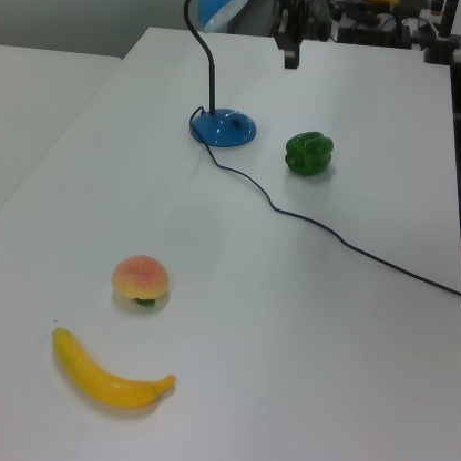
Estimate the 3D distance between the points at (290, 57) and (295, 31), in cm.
4.5
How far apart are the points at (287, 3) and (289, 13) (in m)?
0.015
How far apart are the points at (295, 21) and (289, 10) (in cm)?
2.9
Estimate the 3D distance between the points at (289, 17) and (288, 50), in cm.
7.4
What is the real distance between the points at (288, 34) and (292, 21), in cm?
2.9
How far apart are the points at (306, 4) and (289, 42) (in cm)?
6.7
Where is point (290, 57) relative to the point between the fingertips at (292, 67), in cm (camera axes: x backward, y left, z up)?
2.5, 0.7, 1.1
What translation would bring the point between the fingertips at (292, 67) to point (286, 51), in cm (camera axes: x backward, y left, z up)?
2.7, 1.5, 1.9
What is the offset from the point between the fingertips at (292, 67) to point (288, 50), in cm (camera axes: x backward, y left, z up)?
3.1, 1.2, 2.0
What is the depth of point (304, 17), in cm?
105.9
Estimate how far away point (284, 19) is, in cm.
102.1
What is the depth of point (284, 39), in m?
1.037
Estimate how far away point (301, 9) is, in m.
1.030
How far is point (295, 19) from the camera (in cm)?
103.5
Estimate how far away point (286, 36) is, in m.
1.020
